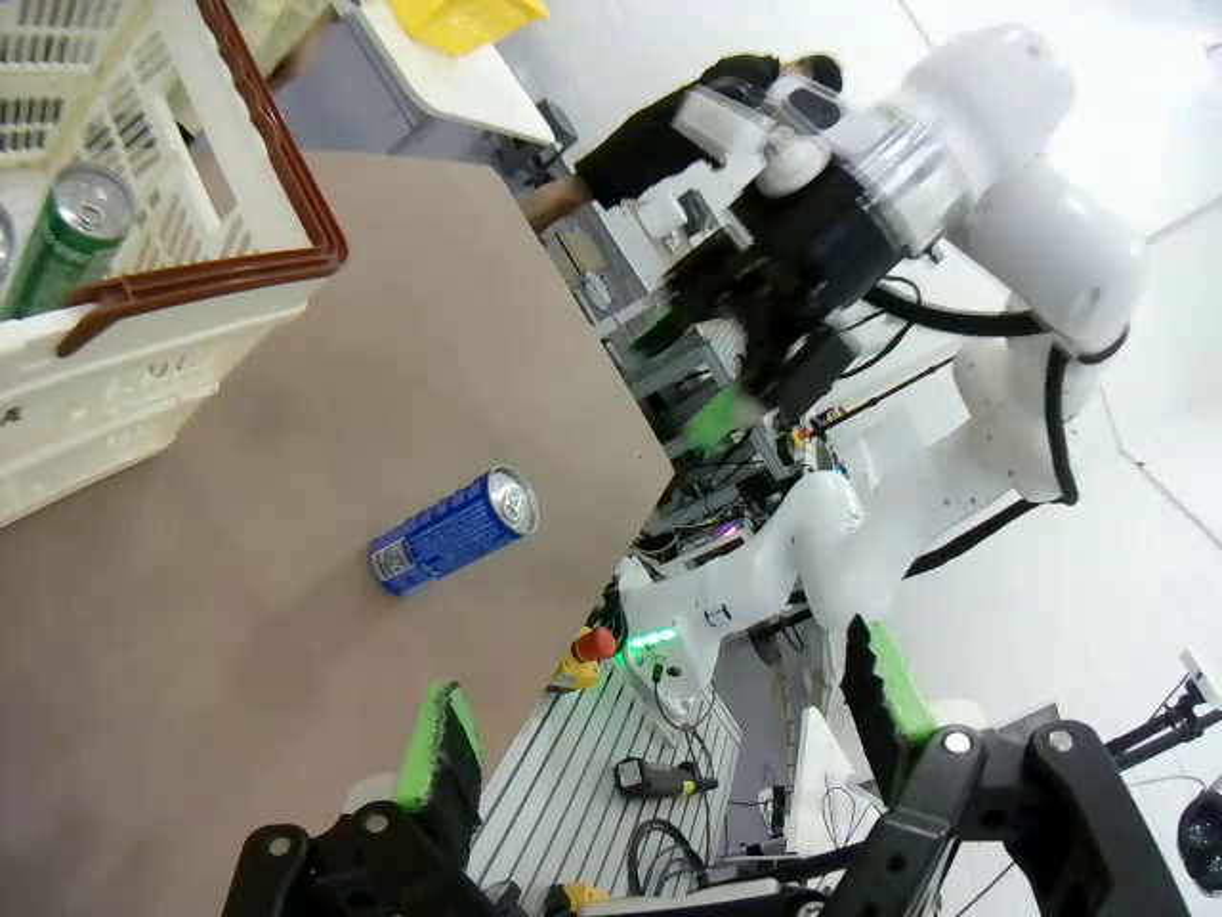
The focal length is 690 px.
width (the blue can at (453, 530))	4.9 centimeters
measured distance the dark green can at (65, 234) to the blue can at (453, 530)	31.4 centimeters
